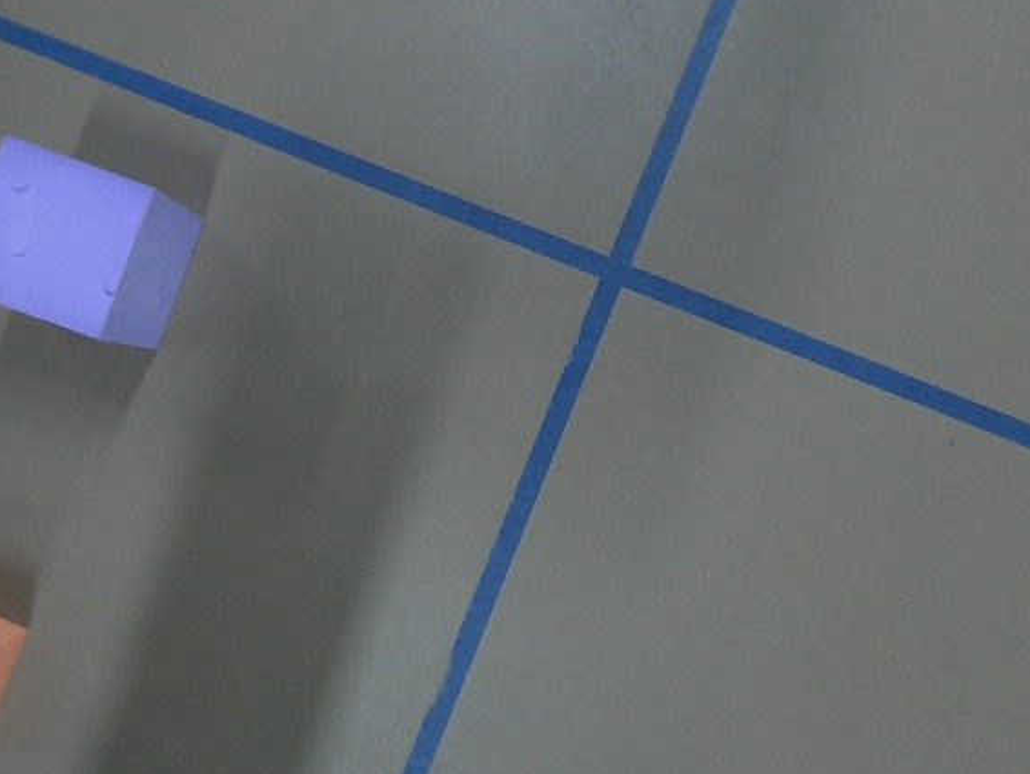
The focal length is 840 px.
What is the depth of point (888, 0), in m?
0.37
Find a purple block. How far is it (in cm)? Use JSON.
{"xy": [71, 244], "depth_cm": 30.8}
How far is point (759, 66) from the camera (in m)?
0.37
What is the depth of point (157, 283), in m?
0.34
